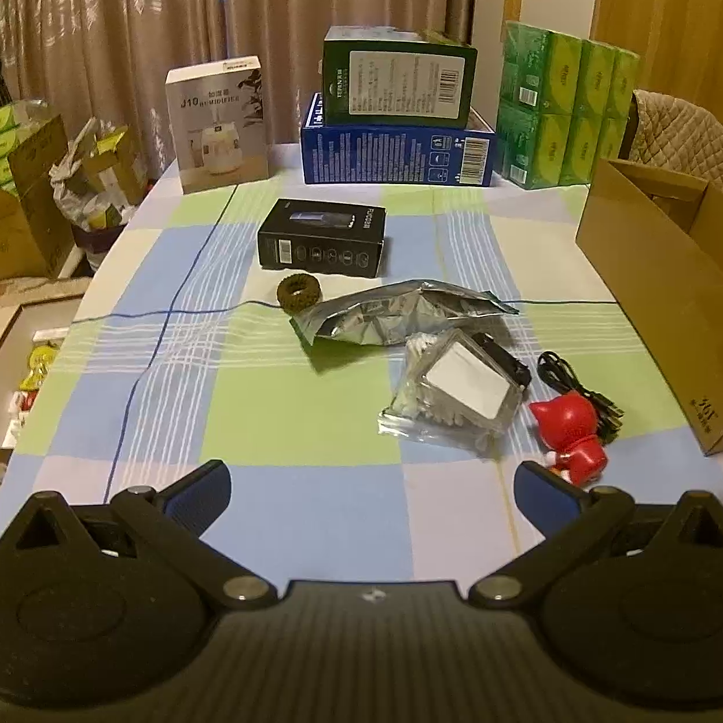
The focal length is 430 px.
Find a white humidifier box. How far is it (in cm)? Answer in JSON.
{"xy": [220, 131], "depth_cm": 51.7}
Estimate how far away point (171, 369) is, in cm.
35.2
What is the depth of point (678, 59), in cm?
55.7
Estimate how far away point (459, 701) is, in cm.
3.9
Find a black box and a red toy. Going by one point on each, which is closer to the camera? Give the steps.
Black box: at (323, 239), depth ≈ 41.8 cm
Red toy: at (572, 436), depth ≈ 28.2 cm
Compare the depths: 28.2 < 41.8
Closer to the camera: red toy
